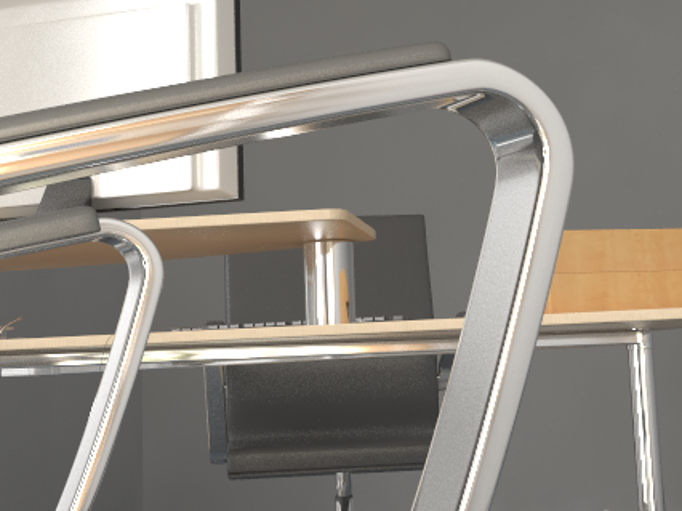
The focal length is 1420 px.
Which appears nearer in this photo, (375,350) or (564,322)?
(564,322)

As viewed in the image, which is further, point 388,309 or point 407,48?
point 388,309

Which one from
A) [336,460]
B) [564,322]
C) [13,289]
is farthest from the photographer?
[13,289]

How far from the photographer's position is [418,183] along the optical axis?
658cm

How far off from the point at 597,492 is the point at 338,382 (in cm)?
335

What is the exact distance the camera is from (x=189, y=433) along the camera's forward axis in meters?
6.67

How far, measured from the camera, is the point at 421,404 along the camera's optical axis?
10.8 feet

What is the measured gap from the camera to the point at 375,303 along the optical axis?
132 inches

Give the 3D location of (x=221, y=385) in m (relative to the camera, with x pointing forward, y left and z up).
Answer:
(2.95, 0.24, -0.26)

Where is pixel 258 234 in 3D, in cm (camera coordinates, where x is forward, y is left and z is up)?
(212, 12, 3)

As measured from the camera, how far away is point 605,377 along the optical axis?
6.38m

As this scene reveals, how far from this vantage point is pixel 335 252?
2.24 metres

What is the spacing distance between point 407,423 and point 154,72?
54.1 inches

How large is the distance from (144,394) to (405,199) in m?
1.51

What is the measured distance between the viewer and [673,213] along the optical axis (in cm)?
638

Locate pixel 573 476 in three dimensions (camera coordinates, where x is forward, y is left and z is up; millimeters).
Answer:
(6363, -1035, -975)

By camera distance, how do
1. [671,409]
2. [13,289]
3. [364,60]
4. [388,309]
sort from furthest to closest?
1. [671,409]
2. [13,289]
3. [388,309]
4. [364,60]

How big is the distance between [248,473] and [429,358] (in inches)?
26.5

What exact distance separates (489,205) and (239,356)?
4.47 metres

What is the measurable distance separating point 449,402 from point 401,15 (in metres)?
6.19

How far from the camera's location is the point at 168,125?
51 centimetres

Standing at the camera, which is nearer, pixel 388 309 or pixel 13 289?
pixel 388 309

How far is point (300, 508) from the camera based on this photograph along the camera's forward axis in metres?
6.55
